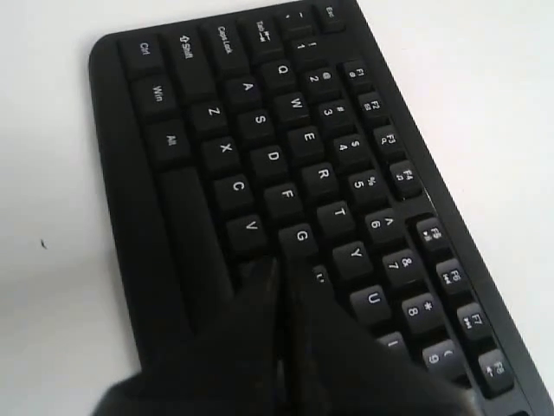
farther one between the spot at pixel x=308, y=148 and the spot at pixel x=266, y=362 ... the spot at pixel x=308, y=148
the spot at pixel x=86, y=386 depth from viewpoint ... 16 centimeters
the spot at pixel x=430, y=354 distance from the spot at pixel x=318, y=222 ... 7 centimeters
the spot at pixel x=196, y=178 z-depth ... 18 centimeters
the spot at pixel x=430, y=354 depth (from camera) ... 16 centimeters
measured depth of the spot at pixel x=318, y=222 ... 18 centimeters
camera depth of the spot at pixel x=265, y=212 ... 18 centimeters
